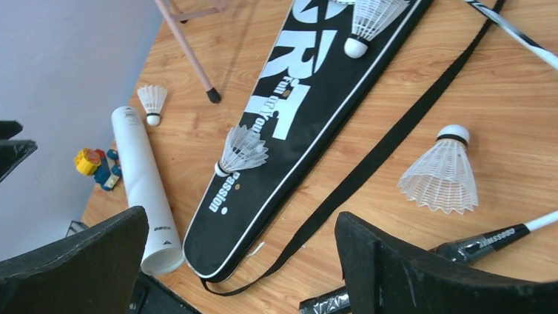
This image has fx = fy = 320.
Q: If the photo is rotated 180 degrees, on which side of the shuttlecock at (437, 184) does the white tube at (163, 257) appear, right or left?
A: right
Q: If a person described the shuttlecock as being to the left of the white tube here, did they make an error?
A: yes
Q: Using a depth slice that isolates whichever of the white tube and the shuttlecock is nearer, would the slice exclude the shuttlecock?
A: no
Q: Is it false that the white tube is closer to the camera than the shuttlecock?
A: yes
